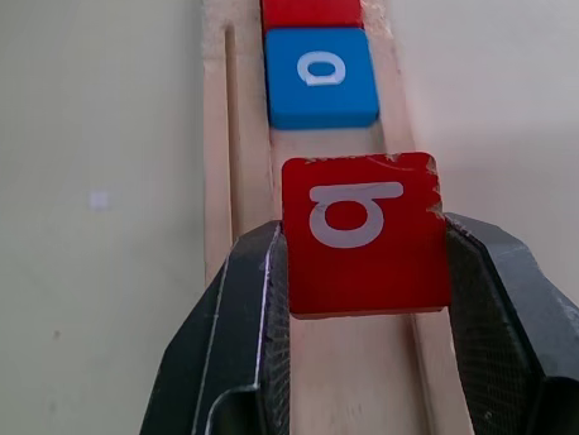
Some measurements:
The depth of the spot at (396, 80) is 150 millimeters.
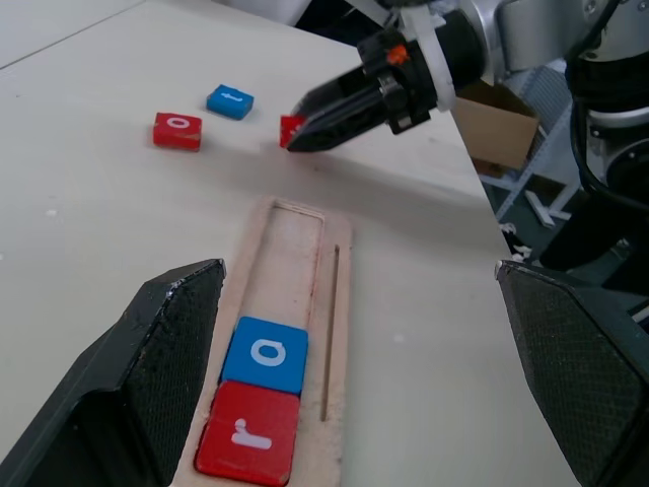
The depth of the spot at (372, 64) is 259 millimeters.
